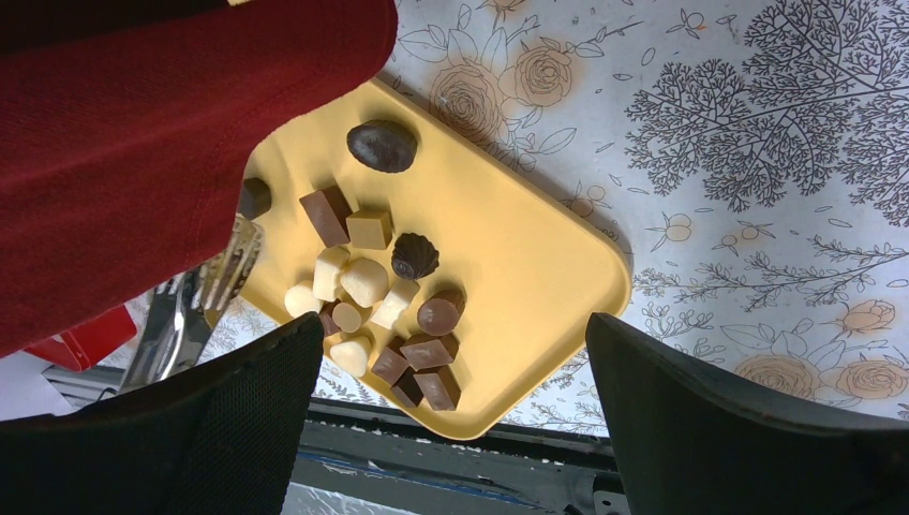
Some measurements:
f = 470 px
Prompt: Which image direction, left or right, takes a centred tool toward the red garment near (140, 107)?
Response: Left.

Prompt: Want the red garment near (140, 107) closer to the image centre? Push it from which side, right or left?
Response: Left.

